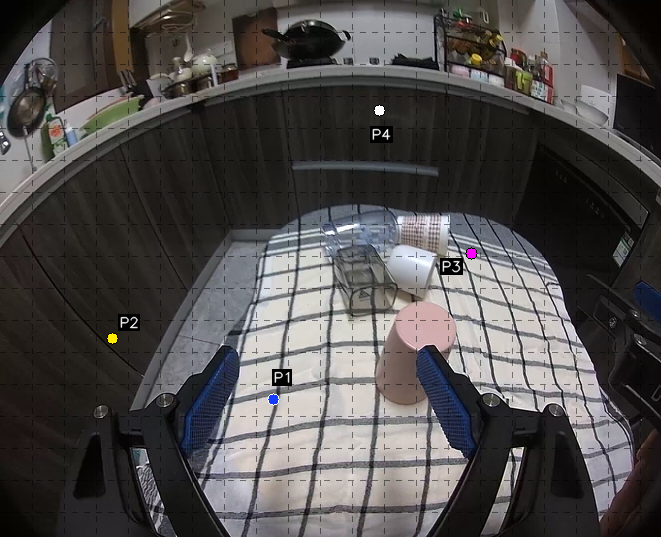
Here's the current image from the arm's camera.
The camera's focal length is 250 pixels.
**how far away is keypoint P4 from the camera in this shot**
approx. 75.6 cm

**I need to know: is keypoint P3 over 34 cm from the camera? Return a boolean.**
true

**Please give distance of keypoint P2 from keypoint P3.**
approx. 97.4 cm

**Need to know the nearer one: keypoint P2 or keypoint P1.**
keypoint P1

